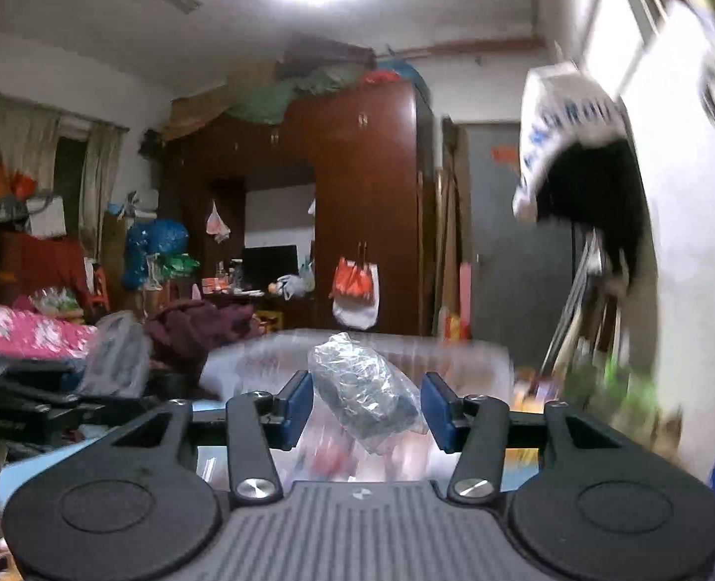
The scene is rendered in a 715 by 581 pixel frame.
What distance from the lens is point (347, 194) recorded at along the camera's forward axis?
8.572 ft

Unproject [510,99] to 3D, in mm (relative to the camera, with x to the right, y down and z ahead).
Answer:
(1247, -1577, 2583)

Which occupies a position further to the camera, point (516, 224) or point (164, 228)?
point (164, 228)

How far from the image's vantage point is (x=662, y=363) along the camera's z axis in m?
0.806

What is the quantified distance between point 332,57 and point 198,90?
181.8 cm

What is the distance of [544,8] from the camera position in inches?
71.96

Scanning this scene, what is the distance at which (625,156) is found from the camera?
989 mm

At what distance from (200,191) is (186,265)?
72.4cm

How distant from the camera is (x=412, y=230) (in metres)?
2.445

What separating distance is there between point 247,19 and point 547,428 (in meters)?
3.638

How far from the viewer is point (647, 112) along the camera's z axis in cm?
80.6

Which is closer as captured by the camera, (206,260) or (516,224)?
(516,224)

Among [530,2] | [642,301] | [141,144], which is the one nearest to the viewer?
[642,301]

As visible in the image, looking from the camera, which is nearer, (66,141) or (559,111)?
(559,111)

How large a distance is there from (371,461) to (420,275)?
222.4 cm

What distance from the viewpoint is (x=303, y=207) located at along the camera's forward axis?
10.684 ft

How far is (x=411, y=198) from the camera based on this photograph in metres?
2.434

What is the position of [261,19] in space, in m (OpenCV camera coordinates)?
(-0.873, -2.401, 2.575)

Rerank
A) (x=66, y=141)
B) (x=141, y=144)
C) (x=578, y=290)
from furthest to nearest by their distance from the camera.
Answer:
(x=141, y=144), (x=66, y=141), (x=578, y=290)

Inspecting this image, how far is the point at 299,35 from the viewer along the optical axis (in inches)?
109.25

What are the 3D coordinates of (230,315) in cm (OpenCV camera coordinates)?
(-41.6, 8.2, 117.0)

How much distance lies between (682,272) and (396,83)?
233.9 centimetres

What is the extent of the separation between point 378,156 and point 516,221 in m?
1.098
